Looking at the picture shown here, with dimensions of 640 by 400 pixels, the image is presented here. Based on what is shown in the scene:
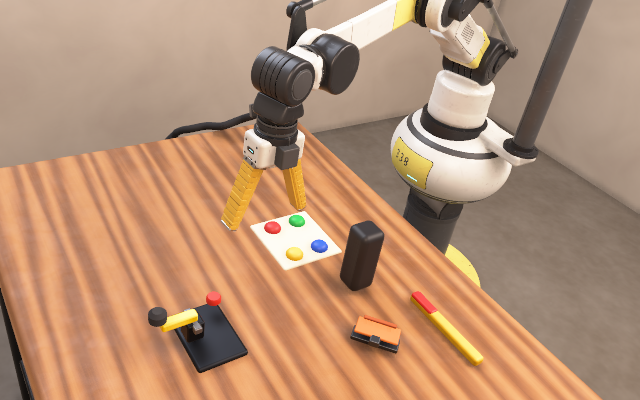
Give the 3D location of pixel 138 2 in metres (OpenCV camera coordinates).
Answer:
(-0.680, -0.740, 2.229)

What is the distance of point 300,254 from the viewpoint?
118.6 centimetres

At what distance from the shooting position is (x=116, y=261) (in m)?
1.11

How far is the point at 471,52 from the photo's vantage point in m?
1.35

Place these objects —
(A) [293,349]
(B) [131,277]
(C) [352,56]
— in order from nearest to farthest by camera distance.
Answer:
(C) [352,56] → (A) [293,349] → (B) [131,277]

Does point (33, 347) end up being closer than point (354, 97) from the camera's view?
Yes

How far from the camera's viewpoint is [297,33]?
3.107ft

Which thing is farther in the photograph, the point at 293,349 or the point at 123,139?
the point at 123,139

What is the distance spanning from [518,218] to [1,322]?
2.13 metres

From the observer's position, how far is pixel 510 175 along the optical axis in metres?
3.06

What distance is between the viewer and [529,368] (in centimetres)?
104.9

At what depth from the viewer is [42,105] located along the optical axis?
7.380 ft

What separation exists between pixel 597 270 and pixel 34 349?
2.27m

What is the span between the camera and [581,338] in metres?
2.17

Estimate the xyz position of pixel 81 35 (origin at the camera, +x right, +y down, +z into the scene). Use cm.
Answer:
(-87.5, -60.4, 218.2)

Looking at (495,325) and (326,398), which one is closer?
(326,398)

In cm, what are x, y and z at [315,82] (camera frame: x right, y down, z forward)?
(-0.7, -17.7, 89.6)

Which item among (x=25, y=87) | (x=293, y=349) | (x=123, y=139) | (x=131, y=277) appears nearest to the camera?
(x=293, y=349)

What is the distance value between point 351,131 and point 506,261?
1.13m

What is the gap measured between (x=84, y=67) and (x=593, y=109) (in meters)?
2.40

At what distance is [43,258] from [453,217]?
110.5 cm

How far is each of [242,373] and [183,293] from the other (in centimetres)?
20.4

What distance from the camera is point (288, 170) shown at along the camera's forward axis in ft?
3.22
